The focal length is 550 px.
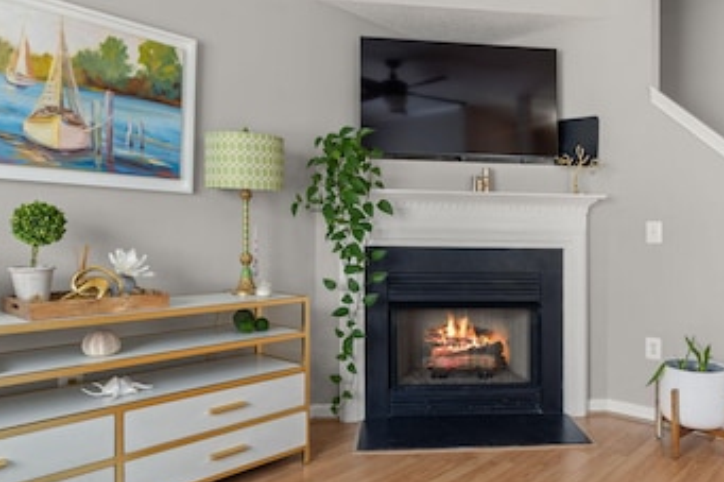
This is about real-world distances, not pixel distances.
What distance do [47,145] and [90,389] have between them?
922 millimetres

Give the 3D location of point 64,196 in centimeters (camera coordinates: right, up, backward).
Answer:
(-110, 17, -243)

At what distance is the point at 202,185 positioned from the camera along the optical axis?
276 centimetres

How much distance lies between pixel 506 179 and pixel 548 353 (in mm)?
1034

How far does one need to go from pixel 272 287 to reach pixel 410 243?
750 mm

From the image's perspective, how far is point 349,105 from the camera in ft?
10.6

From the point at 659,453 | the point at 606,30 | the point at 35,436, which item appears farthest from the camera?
the point at 606,30

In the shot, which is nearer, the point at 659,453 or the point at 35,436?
the point at 35,436

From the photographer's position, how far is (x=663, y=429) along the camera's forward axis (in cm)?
260

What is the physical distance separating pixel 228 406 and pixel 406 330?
1.16m

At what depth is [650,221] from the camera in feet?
9.05

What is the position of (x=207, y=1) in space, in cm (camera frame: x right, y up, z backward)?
(-67, 111, -277)

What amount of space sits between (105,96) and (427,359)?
202 cm

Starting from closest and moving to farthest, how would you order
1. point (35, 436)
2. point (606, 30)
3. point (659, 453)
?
point (35, 436) < point (659, 453) < point (606, 30)

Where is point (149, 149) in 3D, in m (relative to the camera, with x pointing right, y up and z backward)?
(-0.85, 0.39, -2.60)

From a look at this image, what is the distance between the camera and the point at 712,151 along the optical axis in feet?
8.26

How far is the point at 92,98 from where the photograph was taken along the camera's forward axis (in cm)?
246

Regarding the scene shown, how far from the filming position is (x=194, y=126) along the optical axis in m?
2.73

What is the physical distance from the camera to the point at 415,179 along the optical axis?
3.18m

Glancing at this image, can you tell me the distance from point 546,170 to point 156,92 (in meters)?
2.01

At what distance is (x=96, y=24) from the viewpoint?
2.47 metres

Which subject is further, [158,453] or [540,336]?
[540,336]

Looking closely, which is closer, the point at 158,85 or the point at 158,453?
the point at 158,453
